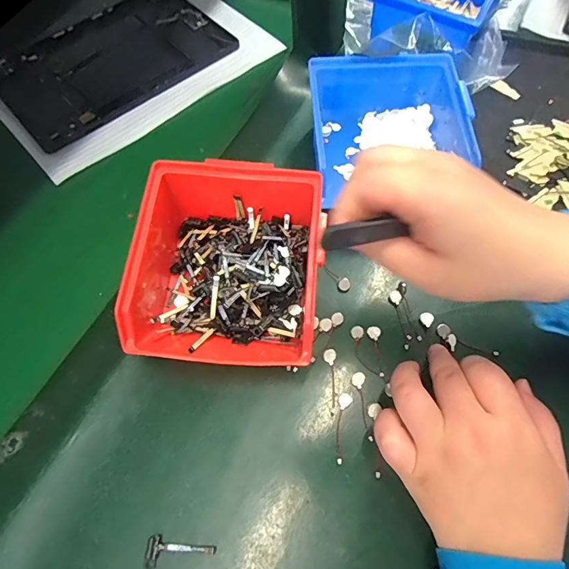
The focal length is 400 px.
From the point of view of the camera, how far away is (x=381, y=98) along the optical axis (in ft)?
1.198

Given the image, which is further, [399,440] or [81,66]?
[81,66]

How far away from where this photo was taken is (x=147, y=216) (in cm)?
26.9

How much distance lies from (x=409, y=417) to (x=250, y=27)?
0.450 metres

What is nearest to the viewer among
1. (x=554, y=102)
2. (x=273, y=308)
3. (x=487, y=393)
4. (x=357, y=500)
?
(x=487, y=393)

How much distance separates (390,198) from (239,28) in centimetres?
38.3

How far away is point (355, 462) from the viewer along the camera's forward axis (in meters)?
0.259

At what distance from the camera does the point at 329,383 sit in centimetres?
28.2

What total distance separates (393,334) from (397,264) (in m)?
0.107

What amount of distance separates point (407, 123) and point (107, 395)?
0.340m

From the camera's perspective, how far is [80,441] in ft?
0.888

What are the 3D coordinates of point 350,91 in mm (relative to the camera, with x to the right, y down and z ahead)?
(59, -173, 358)

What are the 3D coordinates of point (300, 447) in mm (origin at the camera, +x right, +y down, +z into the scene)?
(11, 110, 265)

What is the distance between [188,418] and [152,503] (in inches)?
2.16

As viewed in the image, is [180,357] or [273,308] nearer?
[180,357]

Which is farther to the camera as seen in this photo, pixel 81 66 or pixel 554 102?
pixel 81 66

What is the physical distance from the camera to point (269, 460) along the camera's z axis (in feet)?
0.866

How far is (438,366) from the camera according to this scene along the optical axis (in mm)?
251

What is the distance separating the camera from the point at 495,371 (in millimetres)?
225

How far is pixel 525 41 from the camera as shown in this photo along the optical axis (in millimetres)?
409

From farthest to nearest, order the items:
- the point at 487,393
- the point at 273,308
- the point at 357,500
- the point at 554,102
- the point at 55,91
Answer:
the point at 55,91
the point at 554,102
the point at 273,308
the point at 357,500
the point at 487,393

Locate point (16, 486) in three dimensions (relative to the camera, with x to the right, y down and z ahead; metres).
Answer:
(-0.169, 0.129, 0.259)

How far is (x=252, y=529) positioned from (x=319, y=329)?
0.451ft
